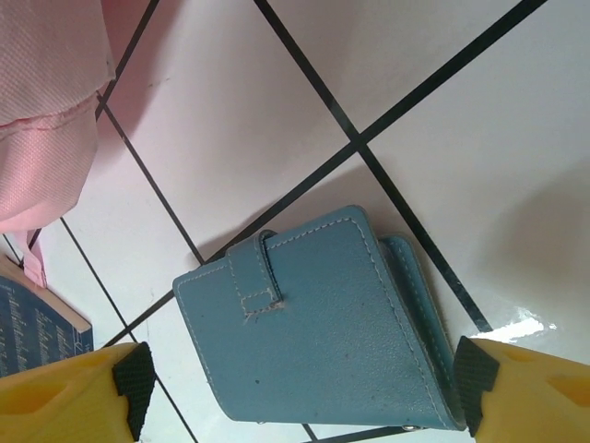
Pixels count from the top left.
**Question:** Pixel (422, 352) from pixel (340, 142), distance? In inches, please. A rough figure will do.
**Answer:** 3 inches

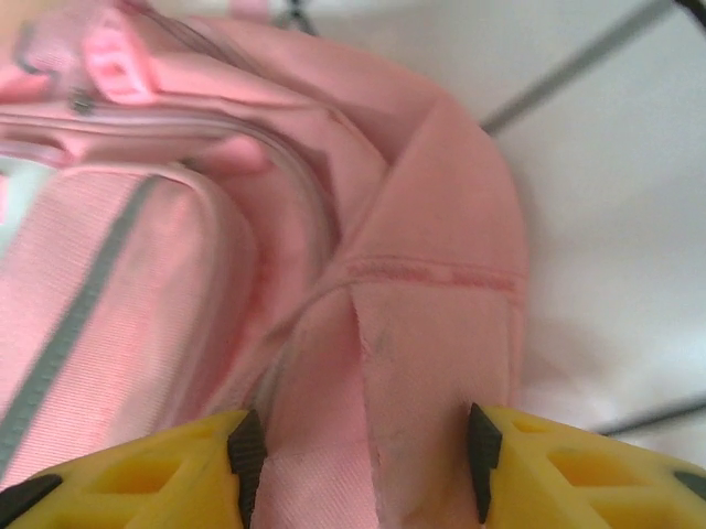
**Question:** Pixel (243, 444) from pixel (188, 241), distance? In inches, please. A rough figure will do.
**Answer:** 4 inches

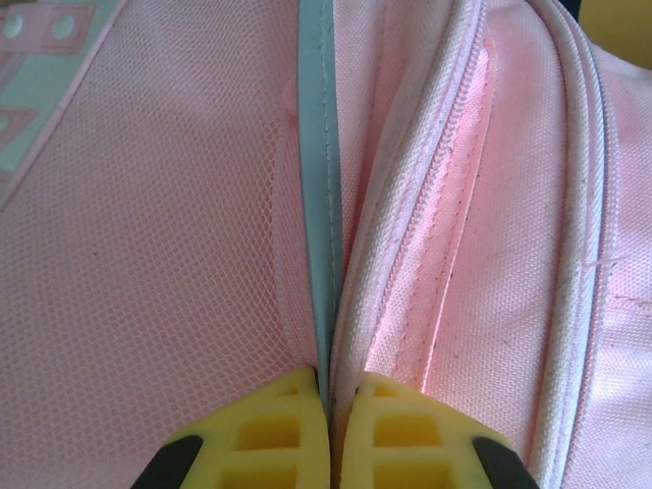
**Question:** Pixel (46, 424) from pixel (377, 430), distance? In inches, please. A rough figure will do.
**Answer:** 4 inches

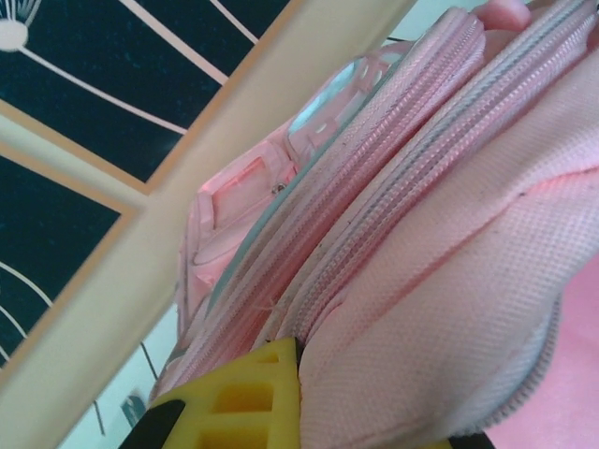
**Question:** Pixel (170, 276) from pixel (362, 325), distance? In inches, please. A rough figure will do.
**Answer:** 17 inches

